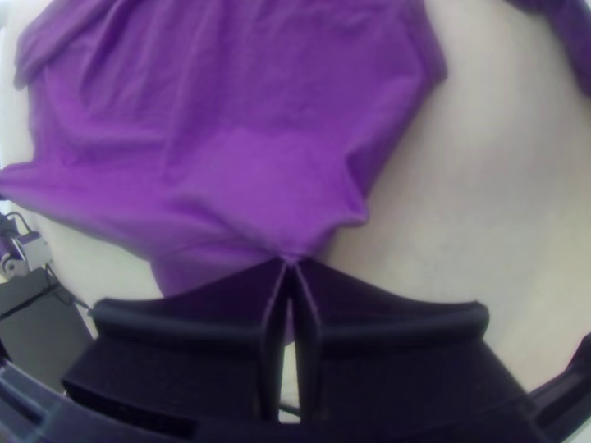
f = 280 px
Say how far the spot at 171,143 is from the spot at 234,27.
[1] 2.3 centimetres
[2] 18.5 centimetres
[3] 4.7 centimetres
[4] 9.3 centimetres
[4]
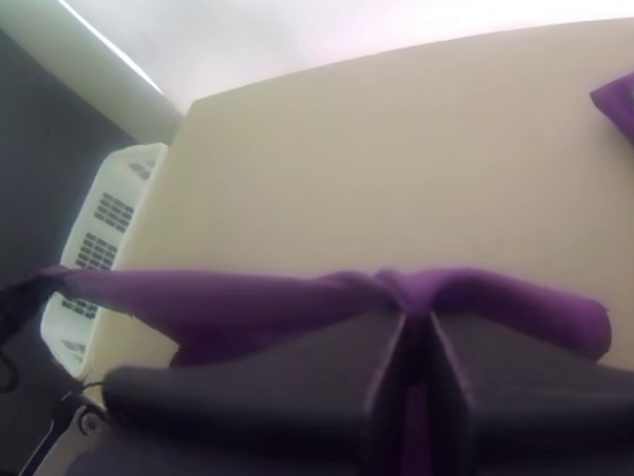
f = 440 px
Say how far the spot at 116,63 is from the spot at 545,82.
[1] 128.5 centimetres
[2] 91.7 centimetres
[1]
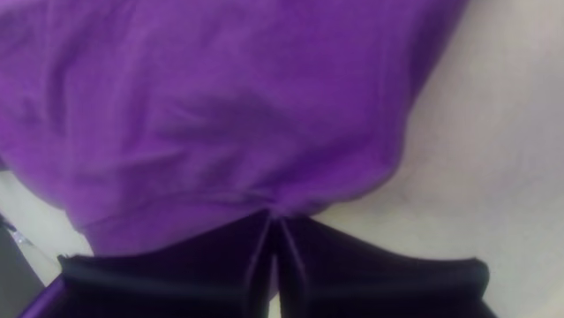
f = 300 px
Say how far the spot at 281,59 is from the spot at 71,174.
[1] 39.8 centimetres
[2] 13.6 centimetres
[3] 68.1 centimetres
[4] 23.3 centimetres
[2]
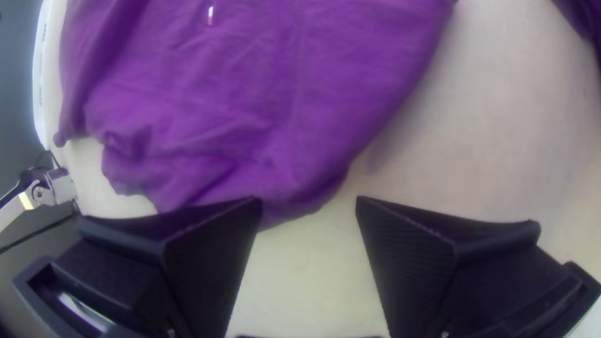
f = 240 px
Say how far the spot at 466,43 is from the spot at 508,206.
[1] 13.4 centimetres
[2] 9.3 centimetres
[2]
